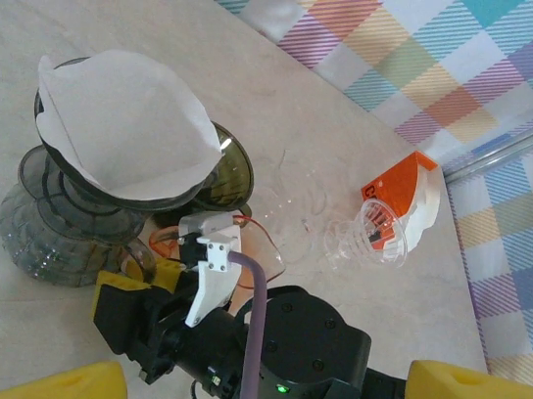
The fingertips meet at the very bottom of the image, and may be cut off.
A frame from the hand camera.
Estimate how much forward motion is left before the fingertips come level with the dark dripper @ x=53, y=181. 0.186 meters
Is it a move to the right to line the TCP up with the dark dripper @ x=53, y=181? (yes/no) no
